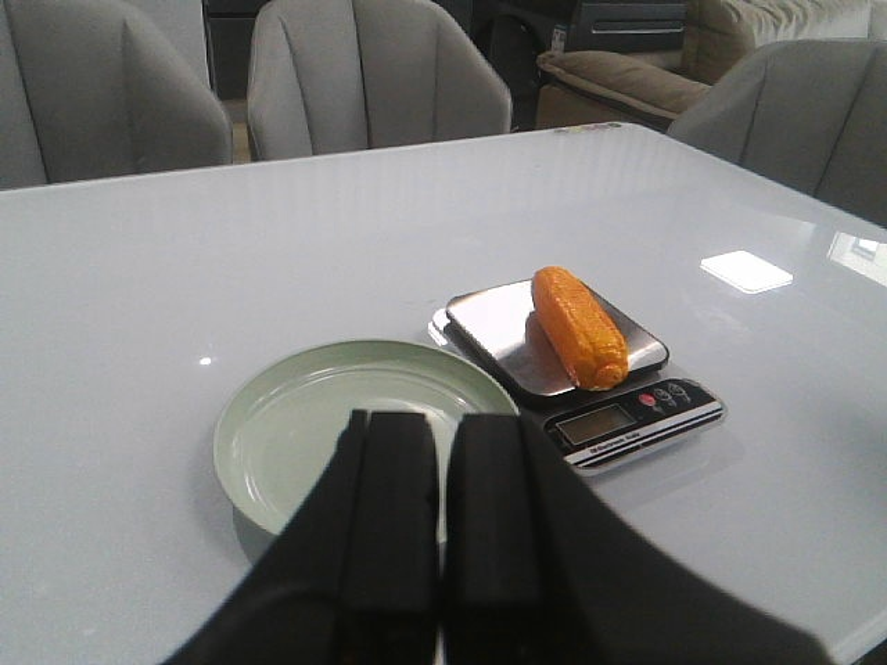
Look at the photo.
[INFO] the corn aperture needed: 0.045 m
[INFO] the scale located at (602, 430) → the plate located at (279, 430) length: 0.219 m
